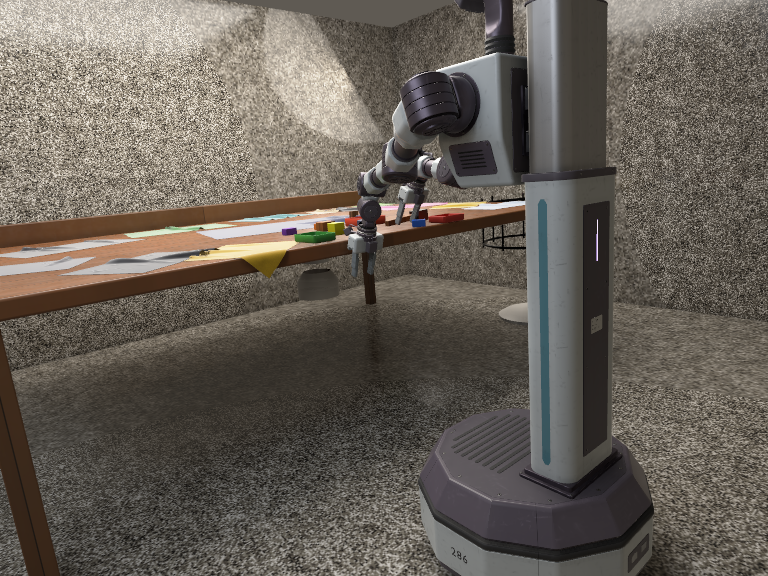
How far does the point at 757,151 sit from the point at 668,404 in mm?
1623

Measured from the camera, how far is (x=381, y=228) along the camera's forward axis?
1.97 m

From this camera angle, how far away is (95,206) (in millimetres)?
3184

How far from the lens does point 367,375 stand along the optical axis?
2.51m

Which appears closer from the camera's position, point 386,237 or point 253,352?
point 386,237

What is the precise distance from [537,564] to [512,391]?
3.915 feet

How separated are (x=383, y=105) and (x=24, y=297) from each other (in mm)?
3865

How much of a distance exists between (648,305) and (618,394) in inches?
56.71

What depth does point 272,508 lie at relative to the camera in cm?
153.8

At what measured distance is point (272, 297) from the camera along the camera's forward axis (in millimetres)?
4050

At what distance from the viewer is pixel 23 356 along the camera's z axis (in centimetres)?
302.8

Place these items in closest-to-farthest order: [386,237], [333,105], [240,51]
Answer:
[386,237], [240,51], [333,105]

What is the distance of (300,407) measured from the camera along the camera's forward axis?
221.5cm

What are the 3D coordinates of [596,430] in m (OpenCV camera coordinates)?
(0.464, 0.311, 1.130)

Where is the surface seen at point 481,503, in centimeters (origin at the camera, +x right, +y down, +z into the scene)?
(20.9, 46.2, 110.9)

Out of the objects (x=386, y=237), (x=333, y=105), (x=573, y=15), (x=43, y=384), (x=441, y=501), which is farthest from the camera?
(x=333, y=105)

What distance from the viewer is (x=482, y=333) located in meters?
3.02

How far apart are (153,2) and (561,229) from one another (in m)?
3.36

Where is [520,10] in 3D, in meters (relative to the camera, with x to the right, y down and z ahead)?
(0.942, -1.916, 3.568)

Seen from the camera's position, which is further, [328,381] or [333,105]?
[333,105]

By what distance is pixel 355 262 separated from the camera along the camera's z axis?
1.67 metres

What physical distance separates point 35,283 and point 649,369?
233.7 centimetres

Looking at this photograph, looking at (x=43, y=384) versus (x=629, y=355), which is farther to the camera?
(x=43, y=384)
